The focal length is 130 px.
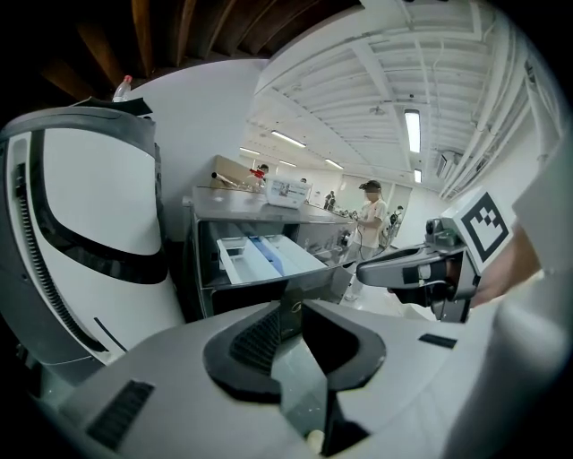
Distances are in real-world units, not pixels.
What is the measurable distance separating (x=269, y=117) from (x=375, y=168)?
3928 millimetres

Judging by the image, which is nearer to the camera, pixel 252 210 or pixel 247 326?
pixel 247 326

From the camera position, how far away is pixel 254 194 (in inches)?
24.72

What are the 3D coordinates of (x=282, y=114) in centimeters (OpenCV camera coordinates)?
(-12.9, -269.0, 252.3)

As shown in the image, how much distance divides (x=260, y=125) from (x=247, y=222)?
4.340 m

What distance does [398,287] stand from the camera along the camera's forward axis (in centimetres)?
12.3

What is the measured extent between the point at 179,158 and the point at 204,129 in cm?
38.6

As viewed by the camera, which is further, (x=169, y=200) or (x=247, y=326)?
(x=169, y=200)

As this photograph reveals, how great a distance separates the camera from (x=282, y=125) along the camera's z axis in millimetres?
3101

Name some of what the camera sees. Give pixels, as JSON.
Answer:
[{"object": "drawer", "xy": [265, 255]}]

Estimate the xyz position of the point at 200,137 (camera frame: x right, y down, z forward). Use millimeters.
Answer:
(-887, -948, 1056)

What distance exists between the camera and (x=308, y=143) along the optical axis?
3969 millimetres

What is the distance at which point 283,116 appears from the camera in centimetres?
260.3

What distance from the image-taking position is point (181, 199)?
3.879 feet

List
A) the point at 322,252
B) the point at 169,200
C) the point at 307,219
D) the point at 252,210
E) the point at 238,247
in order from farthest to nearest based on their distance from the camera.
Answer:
the point at 169,200, the point at 322,252, the point at 307,219, the point at 252,210, the point at 238,247

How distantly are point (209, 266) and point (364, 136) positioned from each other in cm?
385.5

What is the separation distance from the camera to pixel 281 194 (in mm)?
436

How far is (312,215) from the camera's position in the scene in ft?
1.382
